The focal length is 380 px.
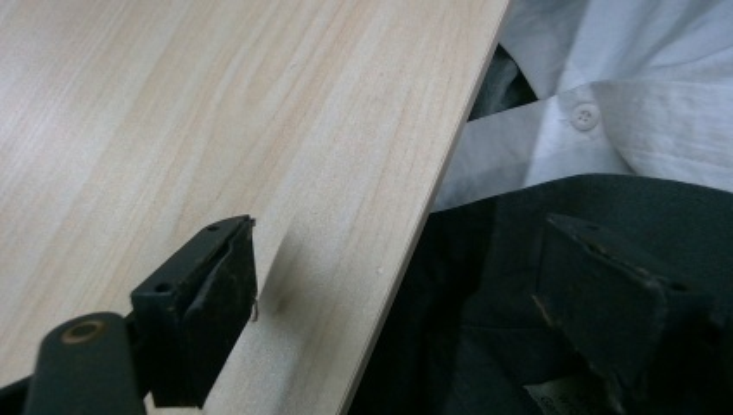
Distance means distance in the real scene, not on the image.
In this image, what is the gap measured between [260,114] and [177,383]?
0.086 m

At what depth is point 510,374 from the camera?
118 mm

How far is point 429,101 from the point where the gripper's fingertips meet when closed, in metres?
0.041

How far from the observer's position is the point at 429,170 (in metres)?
0.110

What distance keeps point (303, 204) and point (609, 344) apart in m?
0.082

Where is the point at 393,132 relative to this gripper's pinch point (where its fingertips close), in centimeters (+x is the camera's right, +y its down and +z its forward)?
(-0.1, -3.0, 0.1)

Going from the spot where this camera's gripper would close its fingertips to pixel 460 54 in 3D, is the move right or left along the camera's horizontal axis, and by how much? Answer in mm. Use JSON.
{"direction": "right", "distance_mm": 20}

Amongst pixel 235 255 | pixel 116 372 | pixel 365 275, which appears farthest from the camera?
pixel 365 275

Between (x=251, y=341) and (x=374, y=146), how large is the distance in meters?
0.067

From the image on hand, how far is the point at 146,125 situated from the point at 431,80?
0.320 ft

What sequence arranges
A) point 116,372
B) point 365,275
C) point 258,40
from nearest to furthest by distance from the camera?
point 116,372
point 365,275
point 258,40

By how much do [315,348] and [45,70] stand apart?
0.146m

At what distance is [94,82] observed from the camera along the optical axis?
136 mm

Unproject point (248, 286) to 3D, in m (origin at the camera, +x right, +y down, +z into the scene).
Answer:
(-0.027, 0.018, 0.086)

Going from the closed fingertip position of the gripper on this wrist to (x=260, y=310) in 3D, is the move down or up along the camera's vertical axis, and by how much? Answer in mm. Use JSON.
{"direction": "down", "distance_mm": 22}

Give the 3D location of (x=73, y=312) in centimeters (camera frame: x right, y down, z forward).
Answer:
(-9.1, 3.3, 11.6)

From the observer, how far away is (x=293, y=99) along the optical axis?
0.123 m

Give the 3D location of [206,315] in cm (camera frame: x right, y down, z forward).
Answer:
(-2.8, 1.9, 6.5)

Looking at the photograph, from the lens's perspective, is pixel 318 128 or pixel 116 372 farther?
pixel 318 128

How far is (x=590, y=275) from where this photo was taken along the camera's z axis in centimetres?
7.4

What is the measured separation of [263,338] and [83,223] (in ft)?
0.242

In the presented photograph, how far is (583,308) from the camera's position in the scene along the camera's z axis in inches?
3.03

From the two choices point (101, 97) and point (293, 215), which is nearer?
point (293, 215)

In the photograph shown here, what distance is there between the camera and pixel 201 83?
12.9 centimetres

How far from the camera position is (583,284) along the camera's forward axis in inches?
3.03

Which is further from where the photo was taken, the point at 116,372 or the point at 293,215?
the point at 293,215

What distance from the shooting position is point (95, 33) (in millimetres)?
142
